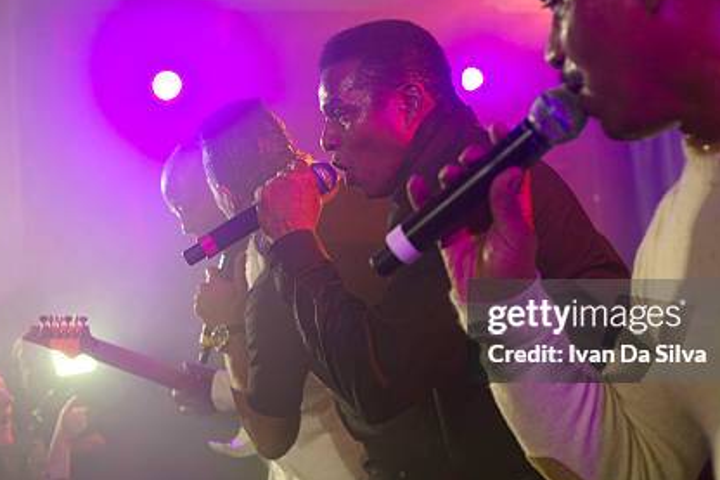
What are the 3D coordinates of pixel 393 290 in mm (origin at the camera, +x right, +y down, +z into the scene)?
(65, 96, 1732)

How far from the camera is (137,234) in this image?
6.37 metres

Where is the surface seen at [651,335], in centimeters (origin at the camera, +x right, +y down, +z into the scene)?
(39, 13, 122)

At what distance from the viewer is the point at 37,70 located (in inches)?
243

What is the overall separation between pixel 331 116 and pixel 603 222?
5401mm

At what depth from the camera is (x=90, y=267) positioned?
20.5 feet

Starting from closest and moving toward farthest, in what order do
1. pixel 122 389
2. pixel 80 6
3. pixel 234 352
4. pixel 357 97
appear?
pixel 357 97 < pixel 234 352 < pixel 122 389 < pixel 80 6

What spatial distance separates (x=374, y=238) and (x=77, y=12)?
4675 millimetres

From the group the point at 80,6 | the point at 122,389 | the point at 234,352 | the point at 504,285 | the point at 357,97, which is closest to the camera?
the point at 504,285

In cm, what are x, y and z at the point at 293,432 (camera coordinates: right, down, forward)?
(-18, 52, 245)

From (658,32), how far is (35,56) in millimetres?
5828

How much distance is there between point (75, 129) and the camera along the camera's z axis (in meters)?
6.25

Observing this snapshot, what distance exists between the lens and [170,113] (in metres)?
6.28

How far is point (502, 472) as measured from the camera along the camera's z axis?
168cm

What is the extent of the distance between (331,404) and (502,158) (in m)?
1.60

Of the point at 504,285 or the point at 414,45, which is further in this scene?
the point at 414,45

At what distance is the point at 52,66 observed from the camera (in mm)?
6200

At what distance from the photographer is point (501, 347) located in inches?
49.2

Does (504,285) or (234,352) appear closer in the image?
(504,285)

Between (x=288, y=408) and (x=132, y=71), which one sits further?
(x=132, y=71)

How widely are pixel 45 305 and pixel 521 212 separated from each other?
5.39m

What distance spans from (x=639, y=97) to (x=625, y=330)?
0.39m

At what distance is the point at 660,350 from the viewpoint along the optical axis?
3.95 ft
